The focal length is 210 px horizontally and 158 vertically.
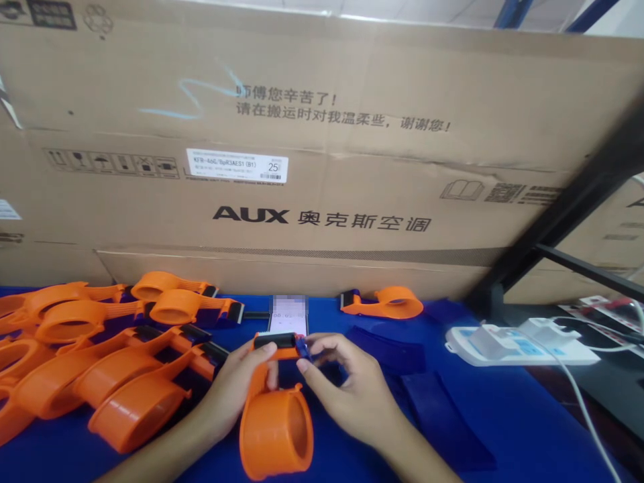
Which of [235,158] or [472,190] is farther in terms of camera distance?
[472,190]

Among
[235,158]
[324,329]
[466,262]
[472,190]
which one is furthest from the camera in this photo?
[466,262]

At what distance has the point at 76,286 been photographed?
38.8 cm

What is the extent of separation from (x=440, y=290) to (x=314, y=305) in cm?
30.8

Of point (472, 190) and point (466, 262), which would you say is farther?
point (466, 262)

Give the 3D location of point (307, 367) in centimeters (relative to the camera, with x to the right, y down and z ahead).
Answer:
(-1.8, 19.9, 26.3)

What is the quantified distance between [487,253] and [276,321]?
0.470 m

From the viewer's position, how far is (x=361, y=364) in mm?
253

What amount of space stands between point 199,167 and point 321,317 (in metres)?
0.424

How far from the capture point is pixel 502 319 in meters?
0.532

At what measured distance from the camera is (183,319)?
37.5 centimetres

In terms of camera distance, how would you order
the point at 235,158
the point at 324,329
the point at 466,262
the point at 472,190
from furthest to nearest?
1. the point at 466,262
2. the point at 324,329
3. the point at 472,190
4. the point at 235,158

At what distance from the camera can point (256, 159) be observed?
0.983 ft

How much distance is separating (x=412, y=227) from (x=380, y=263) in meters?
0.121

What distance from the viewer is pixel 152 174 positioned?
0.966 feet

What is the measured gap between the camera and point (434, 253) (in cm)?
46.8

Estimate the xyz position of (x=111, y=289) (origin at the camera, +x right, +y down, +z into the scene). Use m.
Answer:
(-0.453, 0.137, 0.419)

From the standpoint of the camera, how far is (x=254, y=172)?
31.2cm

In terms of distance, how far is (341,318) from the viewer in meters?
0.458

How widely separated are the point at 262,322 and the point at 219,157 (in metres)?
0.396

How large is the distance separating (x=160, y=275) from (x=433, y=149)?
1.930 feet

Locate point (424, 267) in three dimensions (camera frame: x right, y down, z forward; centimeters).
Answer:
(21.8, 7.3, 49.5)

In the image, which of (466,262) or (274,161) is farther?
(466,262)
